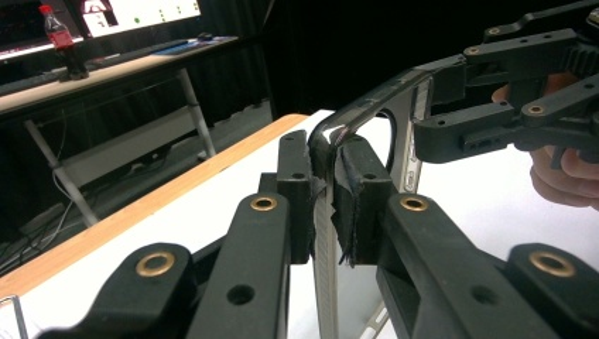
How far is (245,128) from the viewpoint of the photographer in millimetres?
2318

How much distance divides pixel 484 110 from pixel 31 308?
0.436 meters

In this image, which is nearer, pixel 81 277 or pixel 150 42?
pixel 81 277

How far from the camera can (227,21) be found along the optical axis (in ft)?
7.553

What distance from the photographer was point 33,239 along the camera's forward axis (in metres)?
1.608

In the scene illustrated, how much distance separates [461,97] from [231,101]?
2.464 metres

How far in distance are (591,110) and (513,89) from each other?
6.1 cm

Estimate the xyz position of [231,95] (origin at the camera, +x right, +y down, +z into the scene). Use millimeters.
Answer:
(-542, -600, 2486)

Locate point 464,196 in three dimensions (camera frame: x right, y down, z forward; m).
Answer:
(0.194, 0.033, 0.355)

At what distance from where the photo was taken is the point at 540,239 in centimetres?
28.7

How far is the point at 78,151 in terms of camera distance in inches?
67.93

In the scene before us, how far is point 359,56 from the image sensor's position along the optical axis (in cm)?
134.6

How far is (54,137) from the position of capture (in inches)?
62.15

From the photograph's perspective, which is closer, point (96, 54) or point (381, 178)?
point (381, 178)

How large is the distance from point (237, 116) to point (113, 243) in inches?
90.12

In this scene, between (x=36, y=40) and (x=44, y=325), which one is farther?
(x=36, y=40)

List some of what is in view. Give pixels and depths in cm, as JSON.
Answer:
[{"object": "case", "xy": [367, 106], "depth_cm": 11.8}]

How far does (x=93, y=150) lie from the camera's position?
1546 millimetres
